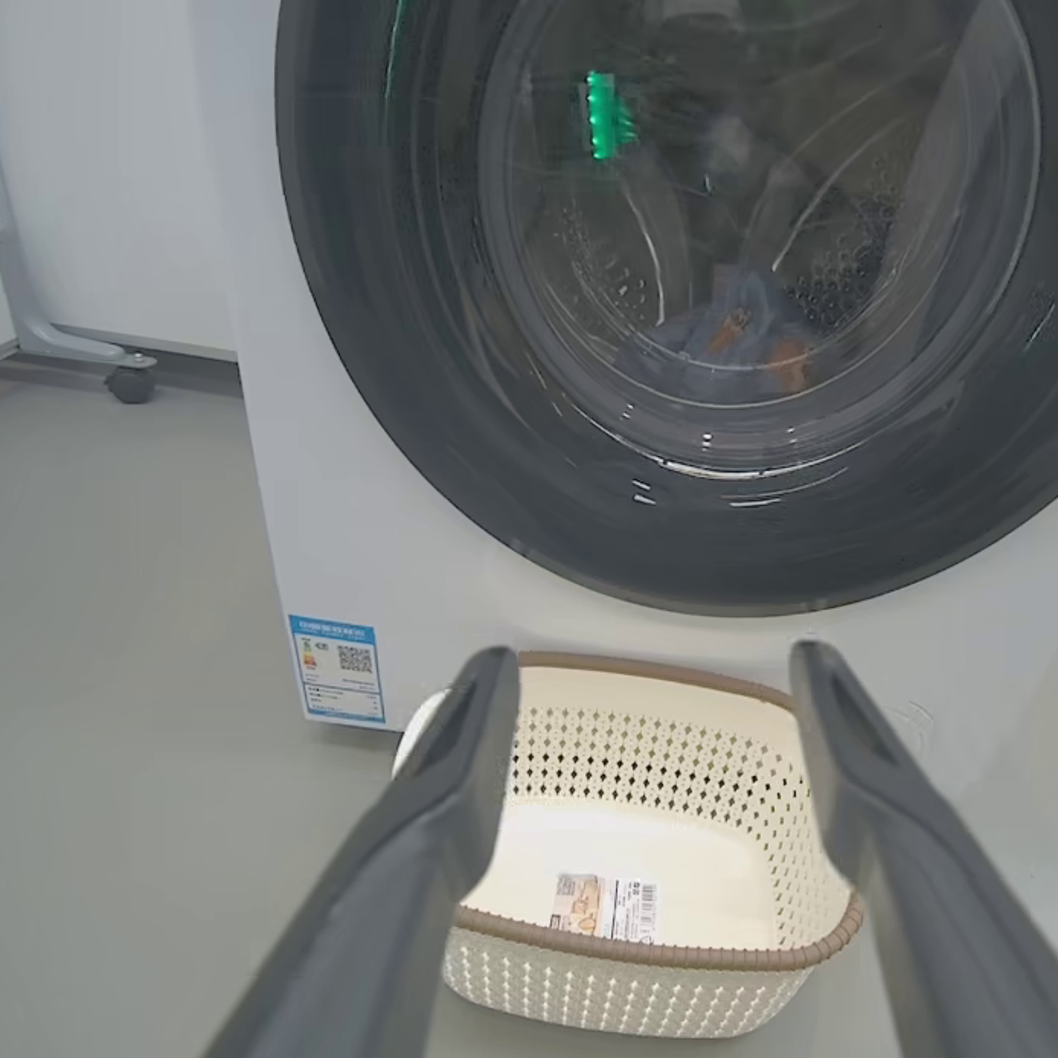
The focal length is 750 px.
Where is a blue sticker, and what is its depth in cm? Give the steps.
Location: (339, 660)
Edge pixels: (298, 673), (379, 664)
Apparent size = sqrt((379 - 298)**2 + (673 - 664)**2) = 81 px
True size ~ 6.3 cm
Distance = focal length * true size / apparent size = 750 * 6.3 / 81 = 58.3 cm
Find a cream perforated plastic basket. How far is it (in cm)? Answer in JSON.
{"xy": [657, 798], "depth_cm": 56.9}
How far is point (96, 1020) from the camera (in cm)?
40.5
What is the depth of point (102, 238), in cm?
93.1
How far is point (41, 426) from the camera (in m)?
0.964
